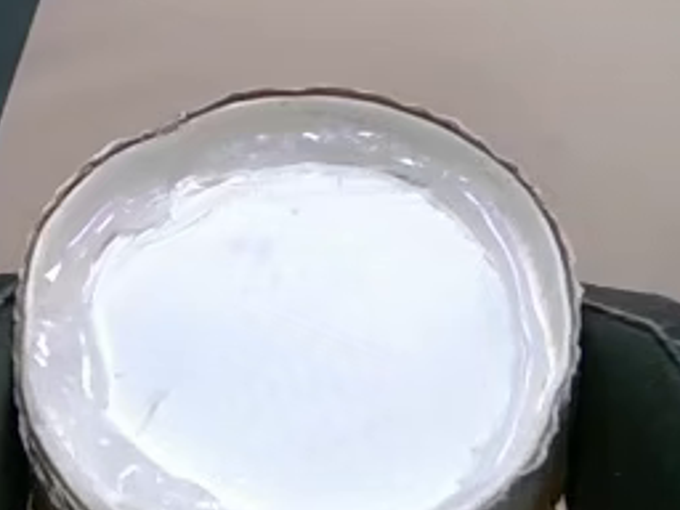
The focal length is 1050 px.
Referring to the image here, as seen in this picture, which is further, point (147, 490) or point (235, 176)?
point (235, 176)

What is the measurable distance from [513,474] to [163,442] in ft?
0.093

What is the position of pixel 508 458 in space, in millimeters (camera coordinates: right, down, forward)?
(13, 16, 86)

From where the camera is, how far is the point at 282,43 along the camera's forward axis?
0.401 metres

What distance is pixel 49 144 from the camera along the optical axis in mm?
355

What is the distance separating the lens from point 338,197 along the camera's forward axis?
10.5 centimetres

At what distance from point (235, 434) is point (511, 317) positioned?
2.7 centimetres

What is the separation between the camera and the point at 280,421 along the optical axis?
0.089 metres

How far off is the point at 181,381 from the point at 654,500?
39mm

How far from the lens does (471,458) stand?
0.086 m

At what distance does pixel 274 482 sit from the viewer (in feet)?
0.276

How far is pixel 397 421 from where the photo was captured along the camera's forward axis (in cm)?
8.9

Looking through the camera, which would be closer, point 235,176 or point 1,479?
point 1,479

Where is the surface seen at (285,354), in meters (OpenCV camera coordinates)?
(-0.005, 0.009, 0.093)

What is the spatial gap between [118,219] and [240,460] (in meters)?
0.029

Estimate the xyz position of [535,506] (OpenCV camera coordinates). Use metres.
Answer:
(0.016, 0.021, 0.089)

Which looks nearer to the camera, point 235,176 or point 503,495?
point 503,495

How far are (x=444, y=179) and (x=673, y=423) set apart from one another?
0.036 meters

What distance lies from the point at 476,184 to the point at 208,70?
29.5cm

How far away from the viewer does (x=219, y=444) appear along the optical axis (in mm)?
86

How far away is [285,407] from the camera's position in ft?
0.293
